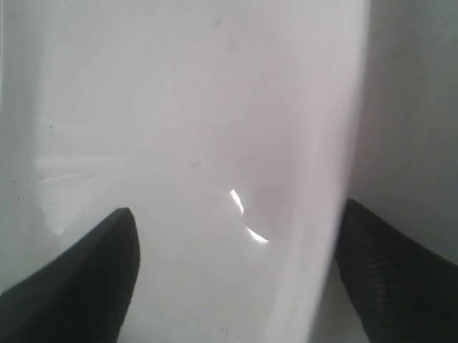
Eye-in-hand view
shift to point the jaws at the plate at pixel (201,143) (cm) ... 1 to the left, then 2 up
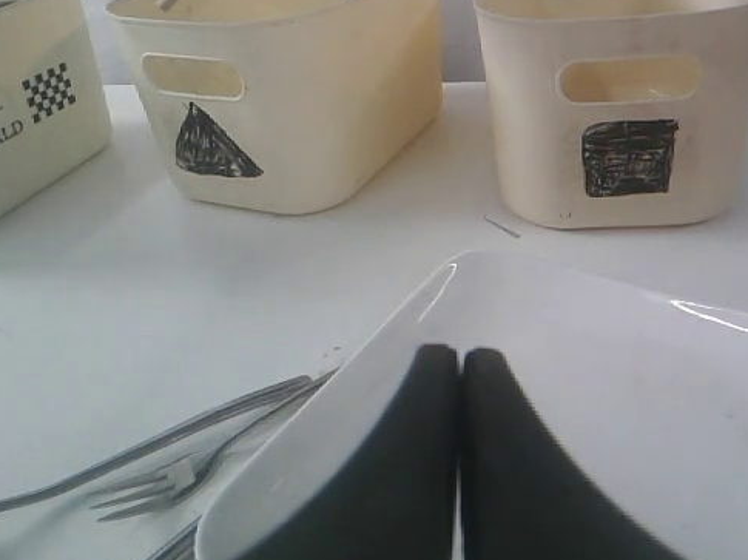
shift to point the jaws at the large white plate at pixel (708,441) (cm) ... 11 to the right, then 15 down
